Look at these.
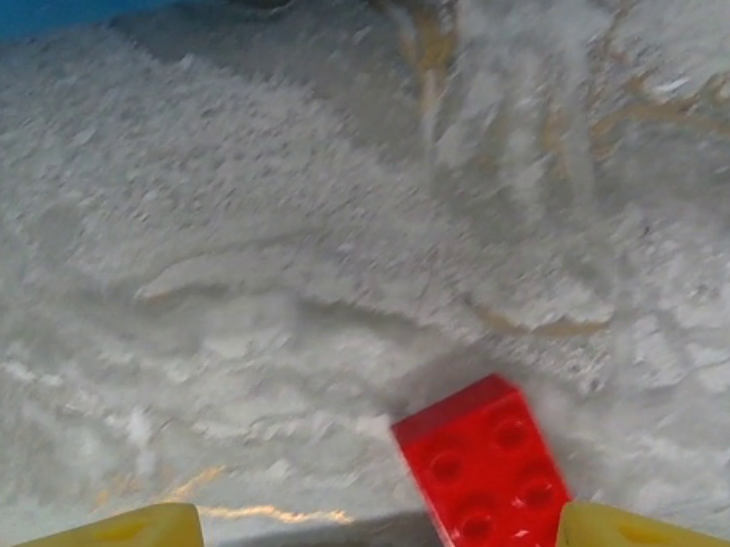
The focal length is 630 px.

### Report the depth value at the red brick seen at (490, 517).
0.141 m

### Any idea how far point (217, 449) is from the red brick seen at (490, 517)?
0.068 m

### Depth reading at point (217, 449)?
0.154 m

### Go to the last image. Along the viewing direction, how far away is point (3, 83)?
0.147 m

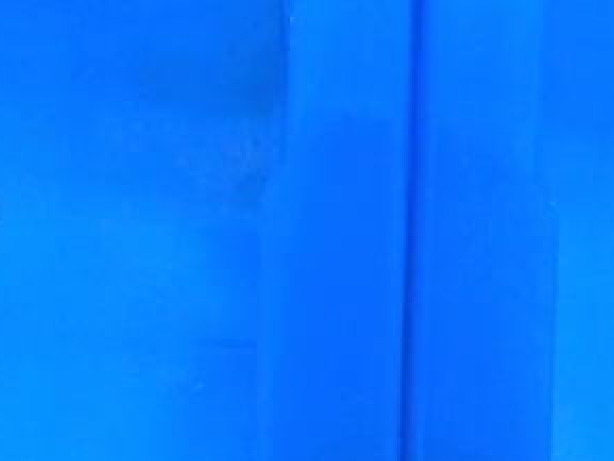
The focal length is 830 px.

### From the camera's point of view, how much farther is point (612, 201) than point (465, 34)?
0.056 m

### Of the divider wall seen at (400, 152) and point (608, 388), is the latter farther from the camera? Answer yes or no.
yes

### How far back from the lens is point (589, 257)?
0.115 m

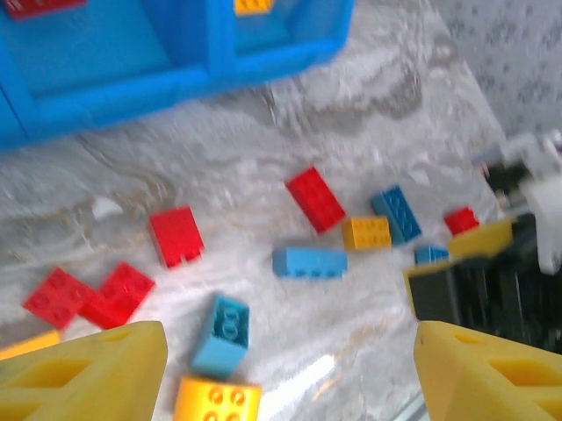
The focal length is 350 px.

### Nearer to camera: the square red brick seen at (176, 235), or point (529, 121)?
the square red brick seen at (176, 235)

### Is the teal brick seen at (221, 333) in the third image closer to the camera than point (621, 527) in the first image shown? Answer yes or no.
no

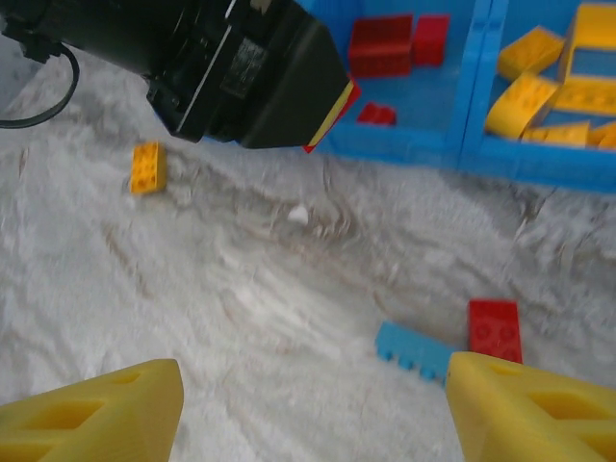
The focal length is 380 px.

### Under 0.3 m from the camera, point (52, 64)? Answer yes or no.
no

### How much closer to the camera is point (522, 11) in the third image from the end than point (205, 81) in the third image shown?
0.229 m

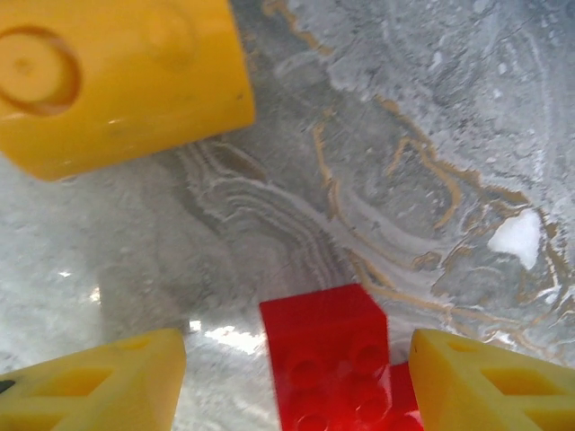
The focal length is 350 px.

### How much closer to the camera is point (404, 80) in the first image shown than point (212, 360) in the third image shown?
0.104 m

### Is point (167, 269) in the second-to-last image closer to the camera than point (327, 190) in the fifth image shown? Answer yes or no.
no

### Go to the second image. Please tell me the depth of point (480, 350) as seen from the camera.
0.059 m

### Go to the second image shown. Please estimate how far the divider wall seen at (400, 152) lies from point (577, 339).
0.067 m

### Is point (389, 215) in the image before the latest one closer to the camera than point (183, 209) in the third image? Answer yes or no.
no

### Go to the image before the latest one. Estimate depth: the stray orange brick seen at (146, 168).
0.407 m

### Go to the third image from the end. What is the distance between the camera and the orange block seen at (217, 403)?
0.238 m

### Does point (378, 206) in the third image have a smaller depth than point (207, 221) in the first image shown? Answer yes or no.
no

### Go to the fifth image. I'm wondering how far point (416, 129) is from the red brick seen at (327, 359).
0.067 m

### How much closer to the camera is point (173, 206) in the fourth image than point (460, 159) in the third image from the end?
0.086 m

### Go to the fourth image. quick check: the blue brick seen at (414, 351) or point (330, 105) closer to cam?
point (330, 105)

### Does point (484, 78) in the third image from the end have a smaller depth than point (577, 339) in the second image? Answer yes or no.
no

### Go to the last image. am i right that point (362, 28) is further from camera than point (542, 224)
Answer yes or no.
no

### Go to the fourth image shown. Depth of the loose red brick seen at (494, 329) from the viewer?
0.260 m

